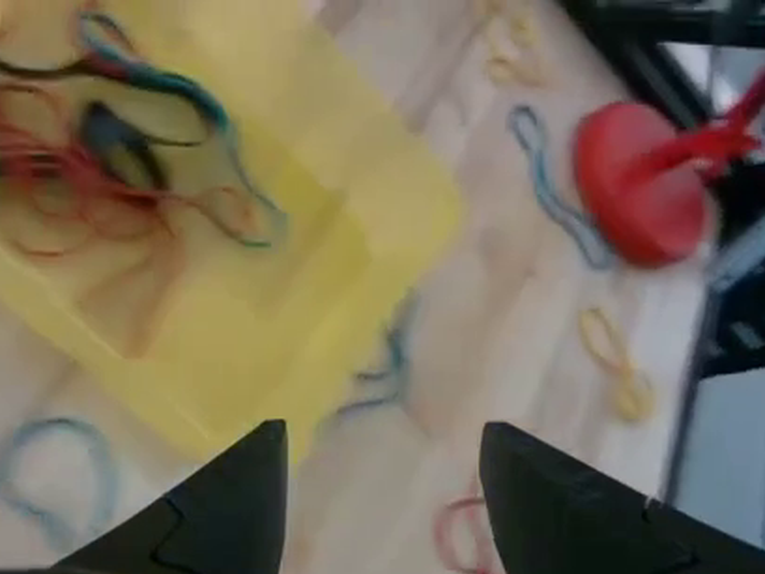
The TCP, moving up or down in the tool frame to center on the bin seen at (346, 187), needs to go 0.019 meters up.
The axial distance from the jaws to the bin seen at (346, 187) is 0.271 meters.
